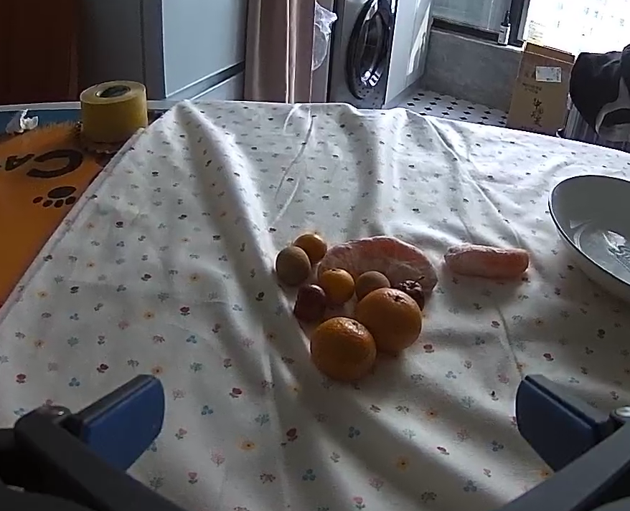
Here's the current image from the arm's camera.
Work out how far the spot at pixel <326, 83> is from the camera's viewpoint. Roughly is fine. 181 cm
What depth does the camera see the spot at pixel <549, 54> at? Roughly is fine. 235 cm
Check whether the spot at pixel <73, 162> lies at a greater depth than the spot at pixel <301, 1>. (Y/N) N
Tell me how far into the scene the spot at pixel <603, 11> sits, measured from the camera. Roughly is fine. 238 cm
